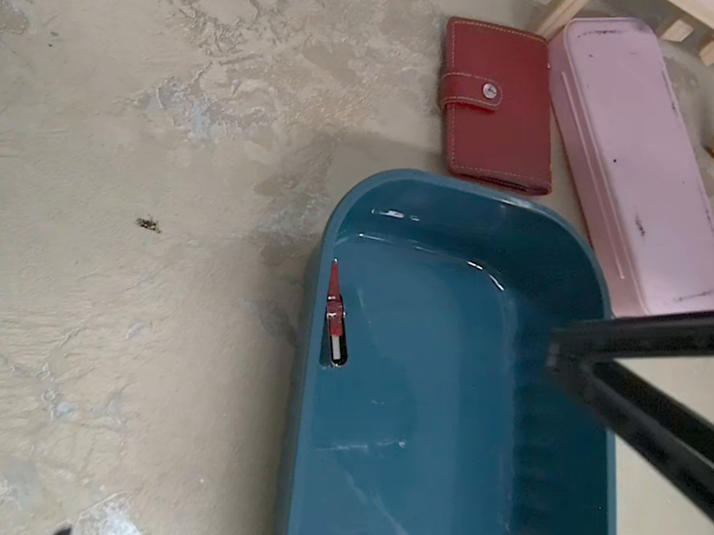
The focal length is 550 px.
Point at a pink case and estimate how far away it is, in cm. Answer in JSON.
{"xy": [615, 104], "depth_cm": 37.4}
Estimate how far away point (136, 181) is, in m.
0.30
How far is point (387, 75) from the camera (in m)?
0.36
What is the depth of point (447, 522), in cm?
30.5
